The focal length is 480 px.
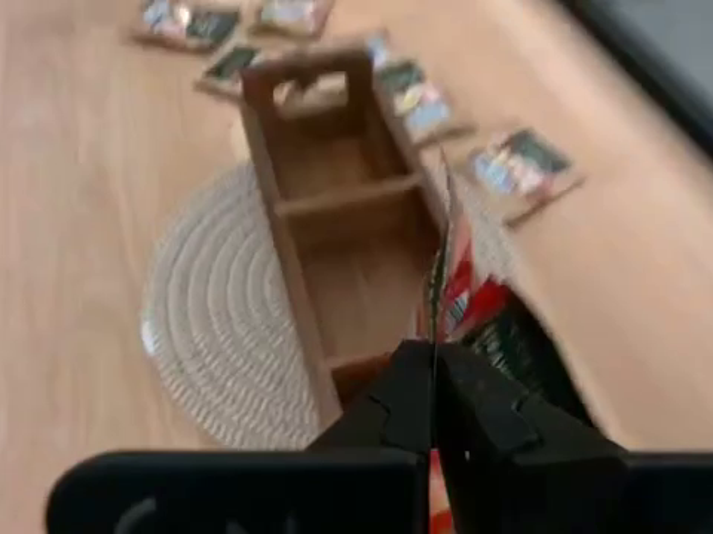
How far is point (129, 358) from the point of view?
23.9 centimetres

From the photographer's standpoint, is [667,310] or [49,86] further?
[49,86]

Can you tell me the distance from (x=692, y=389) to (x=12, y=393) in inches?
12.90

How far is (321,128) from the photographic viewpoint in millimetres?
287

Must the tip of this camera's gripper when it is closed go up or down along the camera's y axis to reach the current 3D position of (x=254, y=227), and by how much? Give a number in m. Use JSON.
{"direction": "up", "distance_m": 0.042}

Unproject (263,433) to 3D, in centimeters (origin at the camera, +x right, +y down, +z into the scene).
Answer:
(-4.1, 7.5, 21.7)

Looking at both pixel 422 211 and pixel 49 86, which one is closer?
pixel 422 211

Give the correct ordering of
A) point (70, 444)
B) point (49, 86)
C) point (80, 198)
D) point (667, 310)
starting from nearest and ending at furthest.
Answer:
1. point (70, 444)
2. point (667, 310)
3. point (80, 198)
4. point (49, 86)

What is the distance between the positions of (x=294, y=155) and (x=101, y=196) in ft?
0.388

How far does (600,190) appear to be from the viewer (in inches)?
11.78

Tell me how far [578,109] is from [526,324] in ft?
0.859

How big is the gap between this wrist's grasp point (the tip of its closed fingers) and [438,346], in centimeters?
1.2

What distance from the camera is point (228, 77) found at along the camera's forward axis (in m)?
0.349

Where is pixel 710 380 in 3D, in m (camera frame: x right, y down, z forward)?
(0.179, 0.057, 0.230)

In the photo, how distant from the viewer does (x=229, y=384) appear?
0.229 m

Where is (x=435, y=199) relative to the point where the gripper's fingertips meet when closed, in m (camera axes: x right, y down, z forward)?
(0.021, -0.051, 0.115)

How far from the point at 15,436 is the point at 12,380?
0.028 m

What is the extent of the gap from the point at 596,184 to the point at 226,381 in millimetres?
253

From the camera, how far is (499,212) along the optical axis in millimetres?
284

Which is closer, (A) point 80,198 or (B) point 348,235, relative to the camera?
(B) point 348,235

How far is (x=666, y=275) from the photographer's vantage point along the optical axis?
26.4 cm

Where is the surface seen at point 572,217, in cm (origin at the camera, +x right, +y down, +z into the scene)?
(13.3, -3.1, 28.7)

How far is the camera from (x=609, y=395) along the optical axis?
227 millimetres

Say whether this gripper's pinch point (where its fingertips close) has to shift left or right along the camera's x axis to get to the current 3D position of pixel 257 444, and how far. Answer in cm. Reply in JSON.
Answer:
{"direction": "left", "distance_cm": 6.0}

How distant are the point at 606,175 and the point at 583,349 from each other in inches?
5.16

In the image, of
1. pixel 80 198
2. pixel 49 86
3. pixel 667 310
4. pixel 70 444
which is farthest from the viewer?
pixel 49 86

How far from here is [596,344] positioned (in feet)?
0.793
